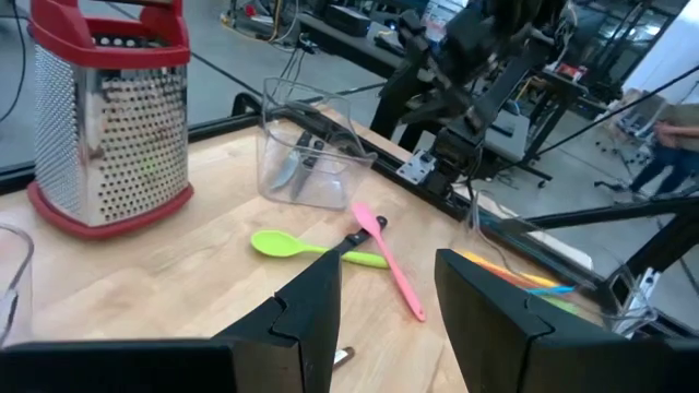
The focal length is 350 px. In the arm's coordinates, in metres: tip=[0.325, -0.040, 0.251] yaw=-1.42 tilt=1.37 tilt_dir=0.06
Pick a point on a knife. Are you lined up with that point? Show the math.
Knife: pixel (289, 164)
Going straight down, the gripper lands: below the picture
Error right in the picture ≈ -0.031 m
Error up in the picture ≈ 0.362 m
Picture right, in the arm's axes = (cos(yaw), sin(yaw)) = (cos(-1.42), sin(-1.42)) = (0.150, -0.989)
Picture up, in the arm's axes = (-sin(yaw), cos(yaw)) = (0.989, 0.150)
Move = error right * picture right + error up * picture up = -0.031 * (0.150, -0.989) + 0.362 * (0.989, 0.150) = (0.353, 0.085) m
Target = tip + move = (0.325, -0.040) + (0.353, 0.085) = (0.678, 0.045) m
Length of the move = sqrt(0.353^2 + 0.085^2) = 0.363 m
Lined up (within 0.02 m)? 0.363 >= 0.02, so no
